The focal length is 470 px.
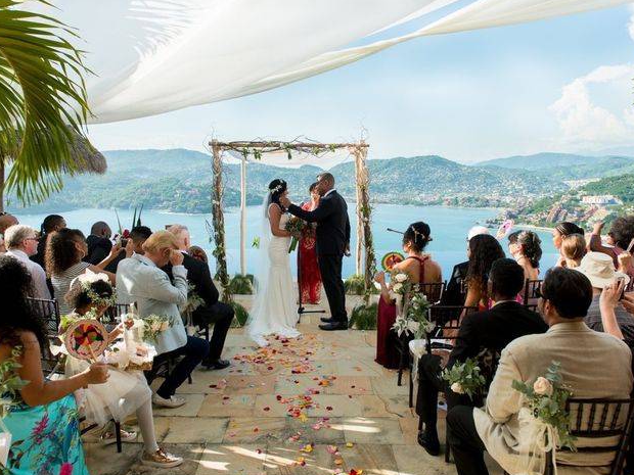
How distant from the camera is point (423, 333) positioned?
3903 mm

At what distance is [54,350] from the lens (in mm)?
2853

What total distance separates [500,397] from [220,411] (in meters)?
2.62

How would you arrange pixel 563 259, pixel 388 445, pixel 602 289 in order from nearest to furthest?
pixel 602 289 → pixel 388 445 → pixel 563 259

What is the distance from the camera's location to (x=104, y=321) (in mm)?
3731

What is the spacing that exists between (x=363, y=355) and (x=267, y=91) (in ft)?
10.7

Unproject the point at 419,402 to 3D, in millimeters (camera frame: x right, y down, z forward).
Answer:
(778, 1257, 3652)

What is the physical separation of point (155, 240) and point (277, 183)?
2.86 meters

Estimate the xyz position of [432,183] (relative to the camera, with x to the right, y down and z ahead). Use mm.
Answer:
(3558, -1693, 14687)

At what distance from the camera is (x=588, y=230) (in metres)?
5.67

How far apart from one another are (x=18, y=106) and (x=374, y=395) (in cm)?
362

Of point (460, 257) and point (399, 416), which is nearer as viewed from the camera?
point (399, 416)

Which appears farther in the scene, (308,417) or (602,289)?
(308,417)

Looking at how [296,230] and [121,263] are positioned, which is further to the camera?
[296,230]

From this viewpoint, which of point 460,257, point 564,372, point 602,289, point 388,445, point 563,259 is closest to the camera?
point 564,372

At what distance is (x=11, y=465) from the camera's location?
2.23 meters

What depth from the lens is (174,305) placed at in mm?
3953

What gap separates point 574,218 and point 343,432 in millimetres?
3787

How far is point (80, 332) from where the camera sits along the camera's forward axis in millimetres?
2555

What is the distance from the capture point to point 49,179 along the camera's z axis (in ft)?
8.67

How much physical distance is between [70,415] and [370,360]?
3574 mm

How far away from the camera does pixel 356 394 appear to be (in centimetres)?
445

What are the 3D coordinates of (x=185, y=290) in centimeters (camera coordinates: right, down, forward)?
(-114, 46, 407)
